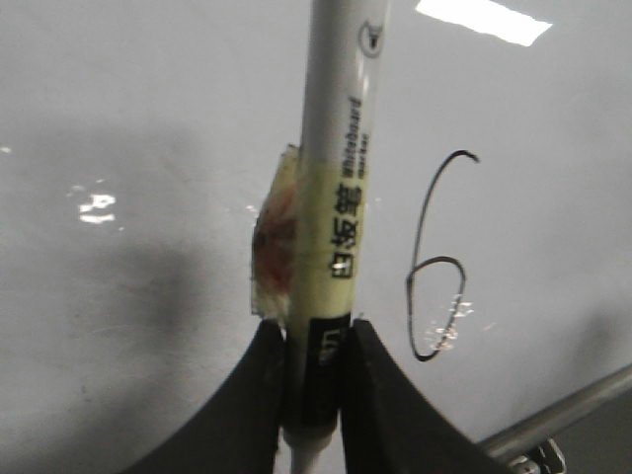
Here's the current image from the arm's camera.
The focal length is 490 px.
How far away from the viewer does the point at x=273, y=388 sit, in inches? Its depth is about 3.3in.
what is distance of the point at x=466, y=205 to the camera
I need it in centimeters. It's about 24.5cm away.
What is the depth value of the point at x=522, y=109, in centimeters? Close to 26.6cm.
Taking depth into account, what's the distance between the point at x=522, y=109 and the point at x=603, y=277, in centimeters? About 15.6cm.
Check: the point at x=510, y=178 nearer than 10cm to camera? No
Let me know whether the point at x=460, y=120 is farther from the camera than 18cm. Yes
